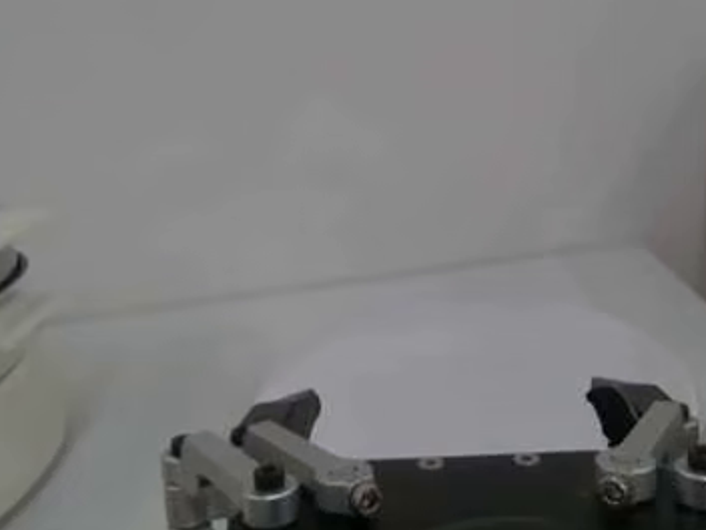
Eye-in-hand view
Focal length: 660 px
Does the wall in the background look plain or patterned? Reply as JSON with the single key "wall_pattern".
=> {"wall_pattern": "plain"}
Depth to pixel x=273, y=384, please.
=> approx. 57.7 cm
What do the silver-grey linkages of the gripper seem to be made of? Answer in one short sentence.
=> They seem to be made of metal.
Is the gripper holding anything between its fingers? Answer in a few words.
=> No, nothing is held.
